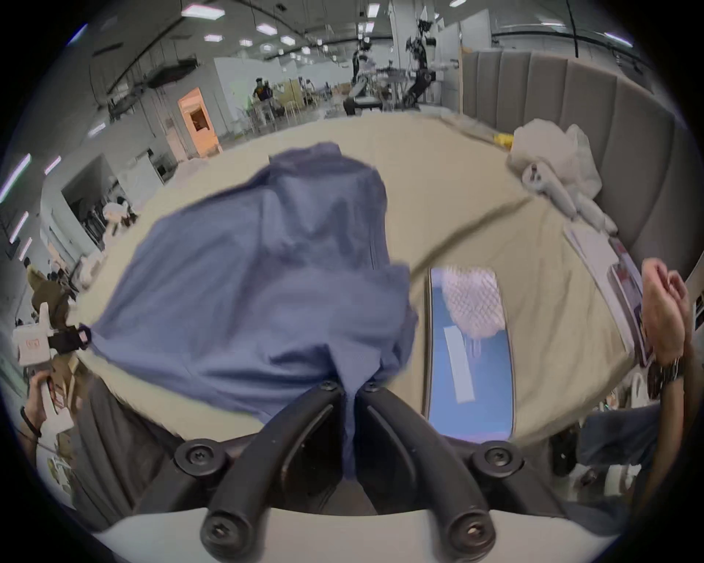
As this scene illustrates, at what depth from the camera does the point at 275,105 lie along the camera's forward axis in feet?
14.174

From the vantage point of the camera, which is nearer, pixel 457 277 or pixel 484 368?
pixel 484 368

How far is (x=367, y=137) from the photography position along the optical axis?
19.03 inches

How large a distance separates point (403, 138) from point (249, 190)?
0.400 metres

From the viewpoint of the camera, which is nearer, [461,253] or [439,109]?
[461,253]

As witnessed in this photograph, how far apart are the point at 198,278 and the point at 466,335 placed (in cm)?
30.0

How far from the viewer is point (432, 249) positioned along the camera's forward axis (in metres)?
0.209

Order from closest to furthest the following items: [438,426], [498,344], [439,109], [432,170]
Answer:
[438,426] → [498,344] → [432,170] → [439,109]

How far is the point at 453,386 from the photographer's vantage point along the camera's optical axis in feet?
0.409

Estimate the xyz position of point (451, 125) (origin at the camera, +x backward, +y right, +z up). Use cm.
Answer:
(-52.2, 33.7, 52.8)

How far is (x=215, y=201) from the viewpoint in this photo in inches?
14.23

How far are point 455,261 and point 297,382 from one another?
0.181 metres

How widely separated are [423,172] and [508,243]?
19.6 centimetres

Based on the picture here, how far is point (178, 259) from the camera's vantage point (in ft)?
0.834

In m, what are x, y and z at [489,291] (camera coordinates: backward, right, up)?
(-0.166, 0.127, -0.009)

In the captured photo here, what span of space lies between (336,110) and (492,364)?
5.578 m

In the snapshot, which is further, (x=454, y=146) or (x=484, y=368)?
(x=454, y=146)

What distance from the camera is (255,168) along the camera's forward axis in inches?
18.22

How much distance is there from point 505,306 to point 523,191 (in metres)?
0.268

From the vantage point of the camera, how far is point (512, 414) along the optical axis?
99 mm

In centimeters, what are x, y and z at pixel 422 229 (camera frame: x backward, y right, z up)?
(-22.9, 8.1, 6.1)

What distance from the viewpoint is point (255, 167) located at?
474 mm

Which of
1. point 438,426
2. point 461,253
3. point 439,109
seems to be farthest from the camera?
point 439,109
